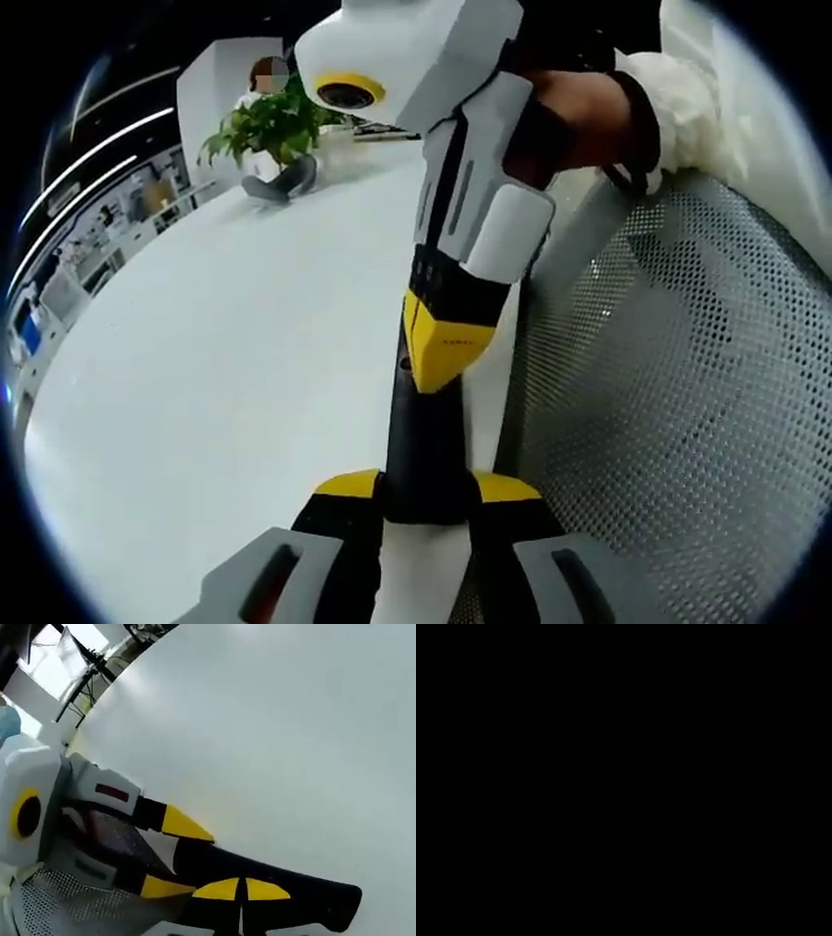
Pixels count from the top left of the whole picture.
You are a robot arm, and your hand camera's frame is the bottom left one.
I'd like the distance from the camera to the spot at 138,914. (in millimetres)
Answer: 141 millimetres
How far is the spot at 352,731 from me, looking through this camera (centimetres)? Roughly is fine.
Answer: 14 centimetres
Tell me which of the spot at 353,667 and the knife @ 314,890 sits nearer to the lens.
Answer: The knife @ 314,890
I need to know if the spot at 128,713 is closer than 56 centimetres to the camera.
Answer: Yes
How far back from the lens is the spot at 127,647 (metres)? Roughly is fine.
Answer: 1.51 metres
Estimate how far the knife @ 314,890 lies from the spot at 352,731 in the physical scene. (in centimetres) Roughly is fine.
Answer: 15 centimetres
